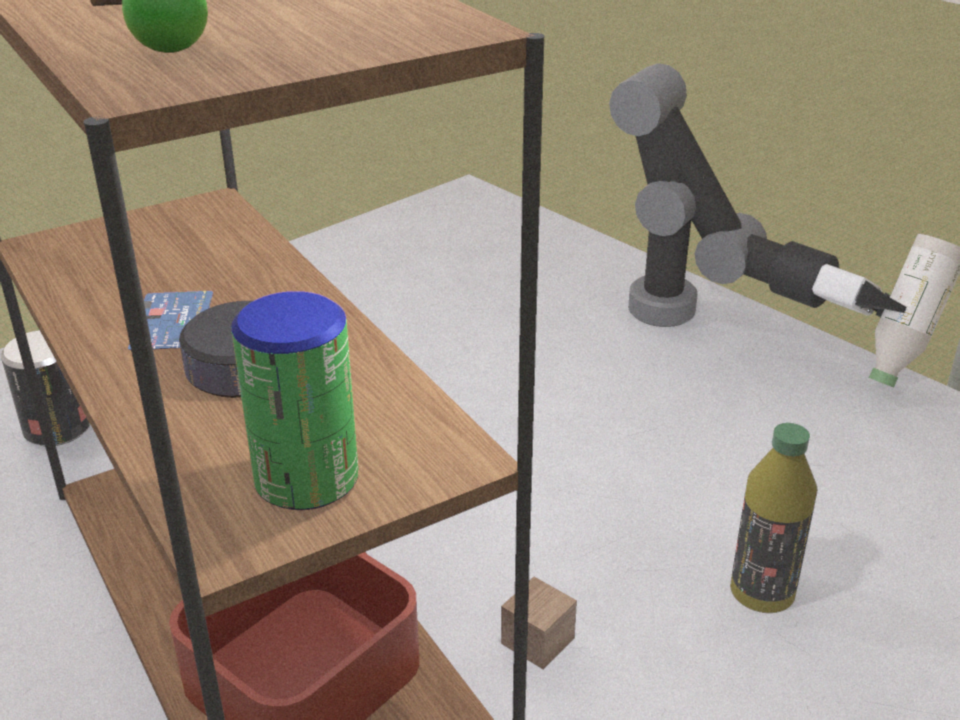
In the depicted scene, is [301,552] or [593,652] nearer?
[301,552]

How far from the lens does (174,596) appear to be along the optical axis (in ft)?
3.324

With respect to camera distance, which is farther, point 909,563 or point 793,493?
point 909,563

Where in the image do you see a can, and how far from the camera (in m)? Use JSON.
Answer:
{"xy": [297, 398], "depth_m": 0.636}

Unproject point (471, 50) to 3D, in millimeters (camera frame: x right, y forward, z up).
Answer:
(-4, 550, 153)

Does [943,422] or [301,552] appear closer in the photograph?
[301,552]

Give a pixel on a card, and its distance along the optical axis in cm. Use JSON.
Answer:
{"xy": [172, 315], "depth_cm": 88.2}

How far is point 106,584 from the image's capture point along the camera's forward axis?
1.033 m

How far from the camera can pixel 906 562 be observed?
106.9 centimetres

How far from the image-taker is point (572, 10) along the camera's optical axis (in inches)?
193.78

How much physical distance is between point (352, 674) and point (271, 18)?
0.500 meters

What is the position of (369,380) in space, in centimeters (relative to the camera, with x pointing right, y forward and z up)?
(-8.0, 80.5, -1.5)

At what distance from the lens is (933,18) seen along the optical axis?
4.799 meters

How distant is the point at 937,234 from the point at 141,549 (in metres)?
2.613

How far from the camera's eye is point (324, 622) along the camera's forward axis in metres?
0.982

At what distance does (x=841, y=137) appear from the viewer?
12.035ft

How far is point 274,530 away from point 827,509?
2.190 feet

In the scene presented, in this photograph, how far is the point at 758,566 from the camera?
0.989 metres

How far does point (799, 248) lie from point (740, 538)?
46.8 centimetres
